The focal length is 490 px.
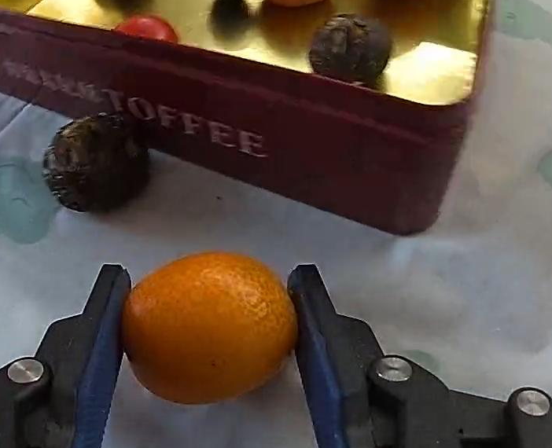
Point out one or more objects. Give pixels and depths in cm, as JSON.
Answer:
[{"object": "tin", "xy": [432, 163], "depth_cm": 12.2}, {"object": "orange", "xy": [210, 336], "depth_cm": 9.7}]

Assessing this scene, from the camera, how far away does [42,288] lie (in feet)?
0.462

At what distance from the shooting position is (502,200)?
152 millimetres

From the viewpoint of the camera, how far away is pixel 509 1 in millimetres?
221

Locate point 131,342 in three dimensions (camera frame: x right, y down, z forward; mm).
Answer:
(-31, 27, 102)

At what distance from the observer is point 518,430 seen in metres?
0.069

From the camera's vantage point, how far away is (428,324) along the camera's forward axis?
13.1 cm

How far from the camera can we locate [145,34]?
171mm

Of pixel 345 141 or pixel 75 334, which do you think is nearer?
pixel 75 334

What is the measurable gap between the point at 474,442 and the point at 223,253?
6.8 centimetres

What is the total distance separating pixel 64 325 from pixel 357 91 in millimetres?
84

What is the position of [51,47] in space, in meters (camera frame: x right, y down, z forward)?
(-0.077, -0.060, 0.147)

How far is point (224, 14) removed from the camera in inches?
8.63

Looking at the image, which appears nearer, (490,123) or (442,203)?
(442,203)

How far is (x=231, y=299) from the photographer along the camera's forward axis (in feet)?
0.328

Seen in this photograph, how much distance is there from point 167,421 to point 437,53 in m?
0.178

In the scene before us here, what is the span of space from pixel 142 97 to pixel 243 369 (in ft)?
0.308

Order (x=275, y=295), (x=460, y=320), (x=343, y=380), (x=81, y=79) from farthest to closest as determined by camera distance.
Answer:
(x=81, y=79) → (x=460, y=320) → (x=275, y=295) → (x=343, y=380)
